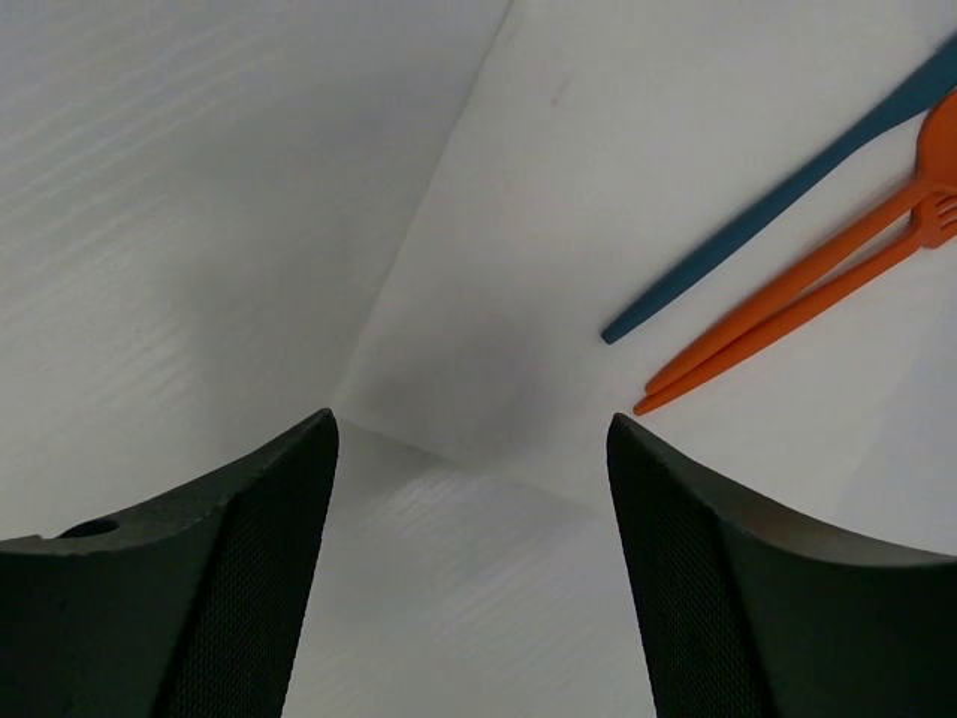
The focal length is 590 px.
Q1. Quick one: depth of the slim blue plastic stick @ (932, 83)?
[A] 21 centimetres [B] 72 centimetres [C] 39 centimetres
A1. A

Q2. In which lateral direction, left or right, does the slim blue plastic stick @ (932, 83) sit relative to the gripper?
[A] left [B] right
A2. B

